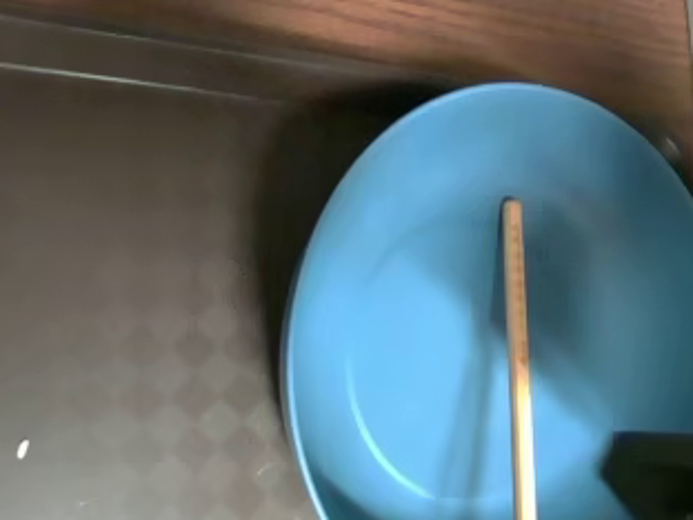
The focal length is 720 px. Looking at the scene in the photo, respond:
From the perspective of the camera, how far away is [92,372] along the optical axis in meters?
0.237

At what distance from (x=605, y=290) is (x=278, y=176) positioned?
156 mm

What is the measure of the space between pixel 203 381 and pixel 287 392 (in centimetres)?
5.1

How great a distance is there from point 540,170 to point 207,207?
139mm

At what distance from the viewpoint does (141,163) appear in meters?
0.253

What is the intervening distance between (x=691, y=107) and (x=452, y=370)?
0.203 m

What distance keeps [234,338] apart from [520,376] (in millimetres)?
111

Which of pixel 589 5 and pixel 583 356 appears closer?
pixel 583 356

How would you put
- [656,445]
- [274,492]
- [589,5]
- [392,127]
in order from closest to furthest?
[656,445]
[392,127]
[274,492]
[589,5]

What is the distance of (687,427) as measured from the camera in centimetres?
30.0

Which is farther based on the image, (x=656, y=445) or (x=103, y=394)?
(x=103, y=394)

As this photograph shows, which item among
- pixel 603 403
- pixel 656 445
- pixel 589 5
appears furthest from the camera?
pixel 589 5

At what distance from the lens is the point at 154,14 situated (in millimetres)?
262

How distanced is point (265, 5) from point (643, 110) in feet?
0.653

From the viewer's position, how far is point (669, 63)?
0.377 m

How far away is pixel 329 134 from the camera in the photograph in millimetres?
286

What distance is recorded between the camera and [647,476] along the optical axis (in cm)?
20.3

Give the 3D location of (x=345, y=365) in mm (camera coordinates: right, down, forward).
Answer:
(-1, 40, 272)

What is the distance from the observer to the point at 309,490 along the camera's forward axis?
0.702ft

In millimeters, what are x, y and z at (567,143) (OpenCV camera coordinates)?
(89, -47, 296)

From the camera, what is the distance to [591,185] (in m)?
0.309

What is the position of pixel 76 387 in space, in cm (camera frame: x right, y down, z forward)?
(-8.9, 4.2, 23.4)

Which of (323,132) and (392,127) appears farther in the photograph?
(323,132)
